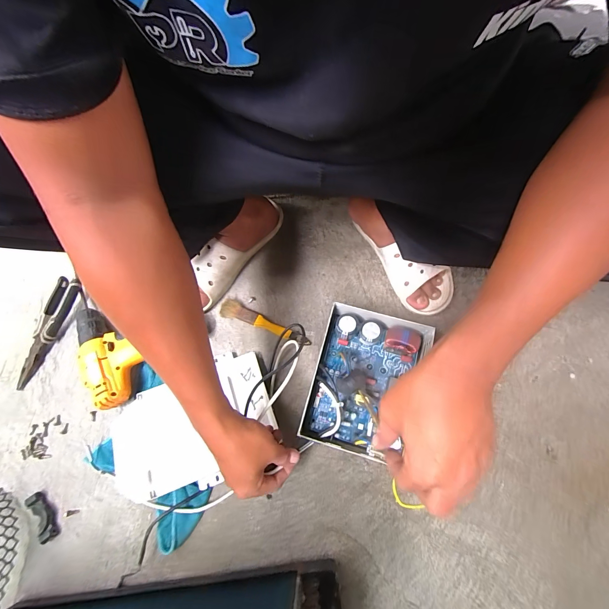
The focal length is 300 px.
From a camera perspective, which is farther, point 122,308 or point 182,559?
point 182,559

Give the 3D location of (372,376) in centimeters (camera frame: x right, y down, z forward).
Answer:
(10.7, 11.3, 46.6)

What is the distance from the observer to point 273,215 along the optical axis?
0.557 metres

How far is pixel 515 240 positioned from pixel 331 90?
186 millimetres

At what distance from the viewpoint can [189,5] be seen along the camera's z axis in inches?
6.80

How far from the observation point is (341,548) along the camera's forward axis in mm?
431

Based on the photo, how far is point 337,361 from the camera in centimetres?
47.5

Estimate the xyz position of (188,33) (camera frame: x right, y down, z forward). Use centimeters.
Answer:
(-7.4, -17.3, 18.9)

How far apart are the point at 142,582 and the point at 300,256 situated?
1.858ft

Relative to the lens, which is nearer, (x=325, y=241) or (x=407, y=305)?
(x=407, y=305)

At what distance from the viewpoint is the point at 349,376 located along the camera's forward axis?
411mm

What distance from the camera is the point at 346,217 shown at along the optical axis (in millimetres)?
616

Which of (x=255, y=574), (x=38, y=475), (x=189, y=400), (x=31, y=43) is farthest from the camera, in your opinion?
(x=38, y=475)

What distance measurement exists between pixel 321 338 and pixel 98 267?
0.366 meters

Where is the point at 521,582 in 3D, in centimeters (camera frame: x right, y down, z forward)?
(30.0, 38.4, 41.1)

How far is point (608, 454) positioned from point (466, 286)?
32.9 cm

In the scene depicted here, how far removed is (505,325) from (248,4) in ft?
0.894

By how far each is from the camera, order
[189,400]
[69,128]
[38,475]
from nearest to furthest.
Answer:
[69,128], [189,400], [38,475]

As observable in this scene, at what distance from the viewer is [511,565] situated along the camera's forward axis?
41.7 cm

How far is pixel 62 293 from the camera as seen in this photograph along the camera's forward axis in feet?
1.790

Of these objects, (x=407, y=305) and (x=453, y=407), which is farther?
(x=407, y=305)

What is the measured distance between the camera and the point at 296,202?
2.080ft

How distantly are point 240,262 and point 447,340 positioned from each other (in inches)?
15.67
